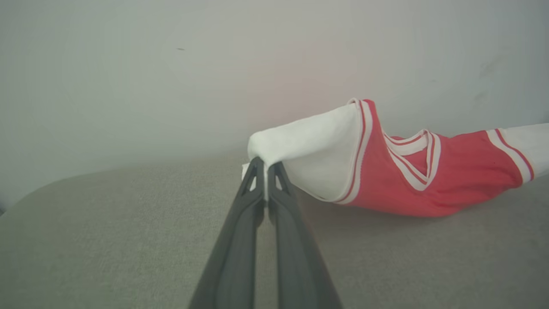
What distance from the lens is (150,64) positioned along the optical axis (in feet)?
1.418

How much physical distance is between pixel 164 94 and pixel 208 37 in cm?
16.1

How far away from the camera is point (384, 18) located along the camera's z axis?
0.444m

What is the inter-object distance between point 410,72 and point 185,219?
597 millimetres

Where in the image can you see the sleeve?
(309, 145)

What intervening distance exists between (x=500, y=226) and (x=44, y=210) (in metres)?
0.639

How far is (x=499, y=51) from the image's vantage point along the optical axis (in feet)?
1.701

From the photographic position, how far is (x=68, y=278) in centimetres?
20.9

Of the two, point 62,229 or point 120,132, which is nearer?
point 62,229

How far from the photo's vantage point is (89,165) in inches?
21.15

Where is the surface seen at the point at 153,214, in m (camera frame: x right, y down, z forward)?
(-0.162, 0.090, 0.283)

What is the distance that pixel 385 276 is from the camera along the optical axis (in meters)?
0.207

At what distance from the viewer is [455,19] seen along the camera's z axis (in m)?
0.463

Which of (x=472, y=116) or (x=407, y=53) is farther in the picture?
(x=472, y=116)

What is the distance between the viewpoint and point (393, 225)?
25.9 centimetres

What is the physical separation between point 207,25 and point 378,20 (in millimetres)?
362

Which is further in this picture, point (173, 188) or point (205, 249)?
point (173, 188)

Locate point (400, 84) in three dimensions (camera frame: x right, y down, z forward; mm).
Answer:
(330, -166, 532)
